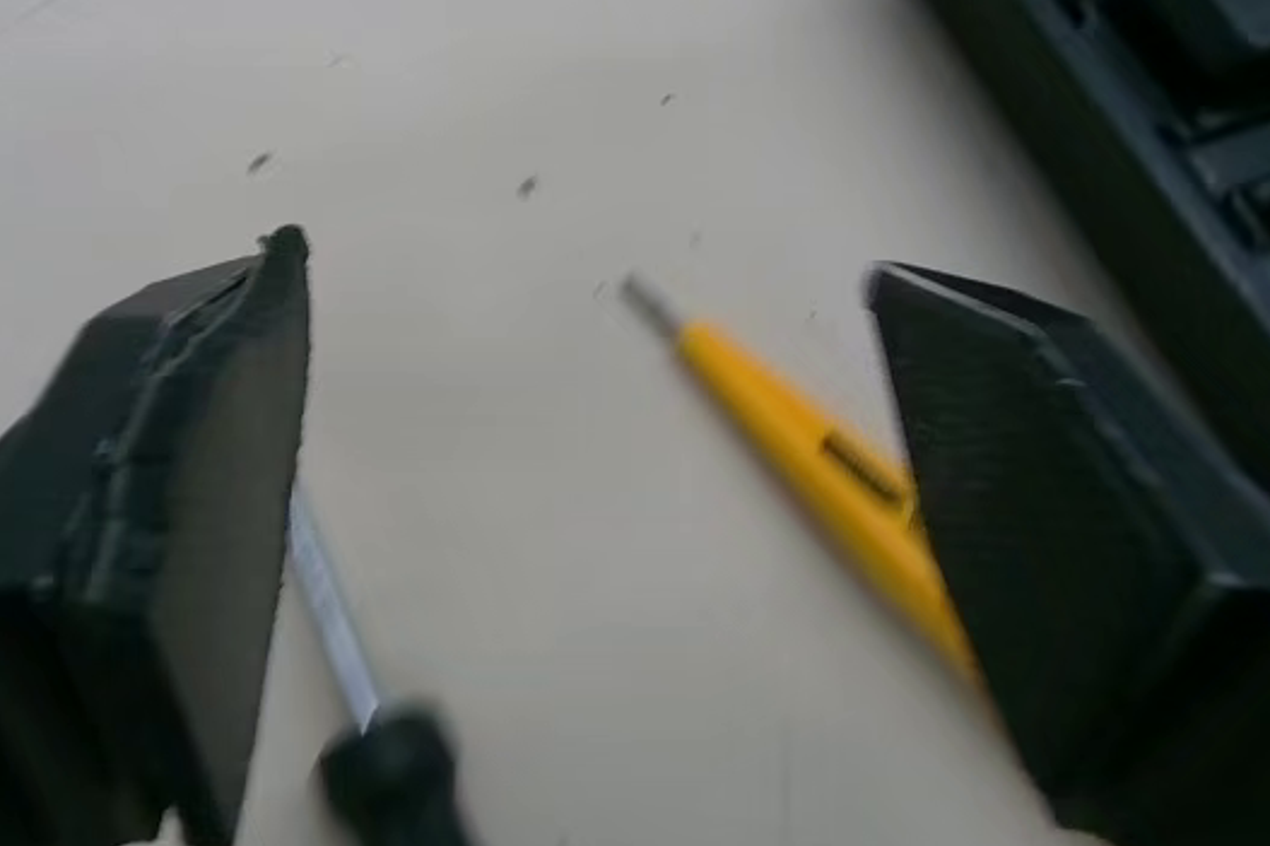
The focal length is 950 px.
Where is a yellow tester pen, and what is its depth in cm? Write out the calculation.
Position in the image: (861, 497)
Opposite edges: (790, 487), (854, 431)
Apparent span = √((854 − 790)² + (487 − 431)²) = 85 px
True span ≈ 1.4 cm
Depth = focal length × true span / apparent span = 950 × 1.4 / 85 = 15.6 cm
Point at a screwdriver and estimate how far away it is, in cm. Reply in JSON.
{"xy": [391, 770], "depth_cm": 13.7}
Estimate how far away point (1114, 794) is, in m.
0.066
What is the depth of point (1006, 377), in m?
0.073
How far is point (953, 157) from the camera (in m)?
0.175
